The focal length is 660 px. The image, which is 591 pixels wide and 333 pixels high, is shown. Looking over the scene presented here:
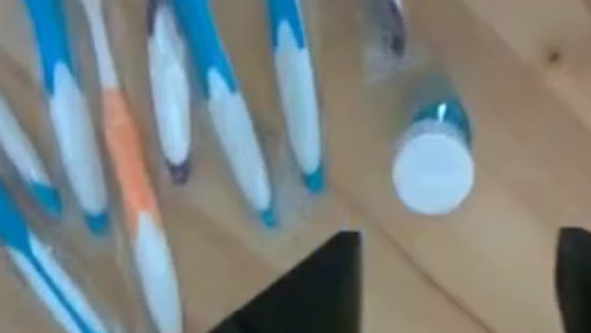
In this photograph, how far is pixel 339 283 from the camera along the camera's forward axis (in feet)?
0.284

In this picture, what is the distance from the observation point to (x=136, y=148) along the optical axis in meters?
0.277

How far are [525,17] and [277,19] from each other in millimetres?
96

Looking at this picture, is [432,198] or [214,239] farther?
[214,239]

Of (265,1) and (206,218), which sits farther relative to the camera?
(206,218)

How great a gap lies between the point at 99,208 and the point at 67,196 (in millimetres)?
13

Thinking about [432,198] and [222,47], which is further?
[222,47]

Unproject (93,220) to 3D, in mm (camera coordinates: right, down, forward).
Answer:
(-81, 22, 288)

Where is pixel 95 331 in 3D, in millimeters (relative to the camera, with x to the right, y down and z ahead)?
(-85, 72, 307)

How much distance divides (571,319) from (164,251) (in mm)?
217

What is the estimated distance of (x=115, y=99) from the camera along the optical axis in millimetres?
271

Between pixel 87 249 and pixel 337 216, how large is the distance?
105 mm

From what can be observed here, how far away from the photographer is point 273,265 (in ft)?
0.954

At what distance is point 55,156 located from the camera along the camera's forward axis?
0.281 m

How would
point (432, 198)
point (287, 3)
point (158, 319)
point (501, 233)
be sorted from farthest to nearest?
1. point (158, 319)
2. point (501, 233)
3. point (287, 3)
4. point (432, 198)

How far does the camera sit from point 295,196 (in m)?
0.279

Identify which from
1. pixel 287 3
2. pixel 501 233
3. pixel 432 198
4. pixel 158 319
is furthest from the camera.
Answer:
pixel 158 319

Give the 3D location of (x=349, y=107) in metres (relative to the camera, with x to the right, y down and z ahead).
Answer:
(0.022, -0.024, 0.265)

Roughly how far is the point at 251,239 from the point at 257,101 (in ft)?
0.197

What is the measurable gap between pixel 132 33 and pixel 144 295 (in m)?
0.113

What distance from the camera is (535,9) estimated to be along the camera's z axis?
244 mm

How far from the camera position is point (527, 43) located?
0.815 feet

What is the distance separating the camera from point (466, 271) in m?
0.283
